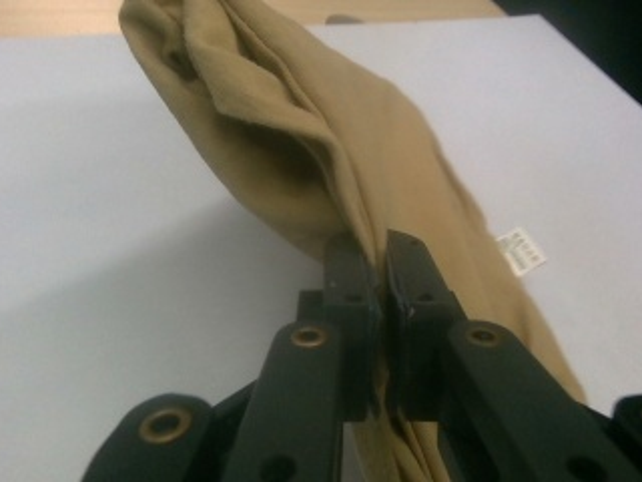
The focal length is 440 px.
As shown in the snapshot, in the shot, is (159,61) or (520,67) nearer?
(159,61)

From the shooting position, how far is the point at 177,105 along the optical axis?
0.359ft

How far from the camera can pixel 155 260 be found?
18.2cm

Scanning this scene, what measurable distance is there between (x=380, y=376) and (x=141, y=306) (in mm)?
116

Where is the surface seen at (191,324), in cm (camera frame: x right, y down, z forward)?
(-5.1, 3.3, 17.2)

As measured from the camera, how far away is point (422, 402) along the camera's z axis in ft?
0.262

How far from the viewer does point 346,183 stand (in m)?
0.102

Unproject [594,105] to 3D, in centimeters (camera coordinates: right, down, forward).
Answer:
(25.3, -12.5, 39.4)

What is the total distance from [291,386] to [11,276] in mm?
149

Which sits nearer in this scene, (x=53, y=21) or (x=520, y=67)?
(x=53, y=21)

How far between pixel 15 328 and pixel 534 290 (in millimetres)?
242

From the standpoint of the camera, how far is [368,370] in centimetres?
7.9

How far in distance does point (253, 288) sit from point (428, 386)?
12.0 centimetres

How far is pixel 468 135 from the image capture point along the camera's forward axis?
304mm

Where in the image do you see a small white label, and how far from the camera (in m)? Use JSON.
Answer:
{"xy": [518, 250], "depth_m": 0.255}

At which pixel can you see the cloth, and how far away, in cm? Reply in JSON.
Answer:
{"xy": [346, 151], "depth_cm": 10.7}

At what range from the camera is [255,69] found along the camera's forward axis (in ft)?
0.368

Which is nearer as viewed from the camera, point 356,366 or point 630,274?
point 356,366

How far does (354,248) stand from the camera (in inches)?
3.99
